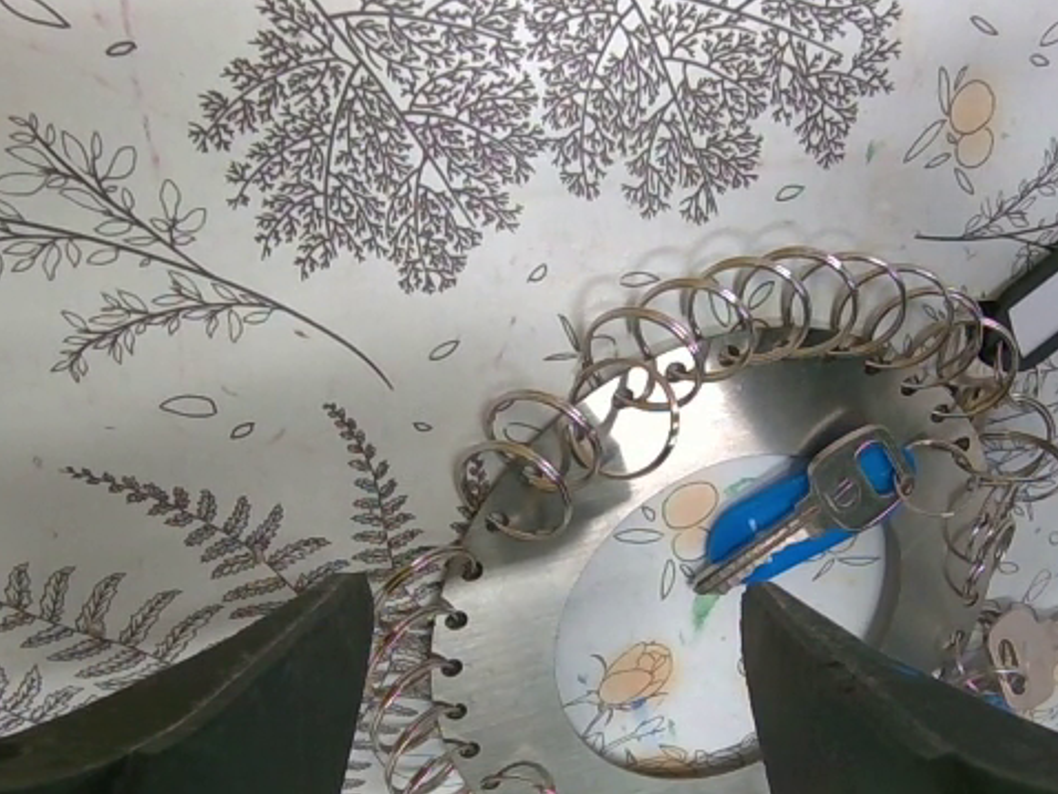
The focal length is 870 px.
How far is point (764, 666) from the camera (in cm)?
13.2
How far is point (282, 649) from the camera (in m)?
0.108
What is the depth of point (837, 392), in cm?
18.1
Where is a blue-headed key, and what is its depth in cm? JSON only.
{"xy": [855, 483], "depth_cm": 18.6}
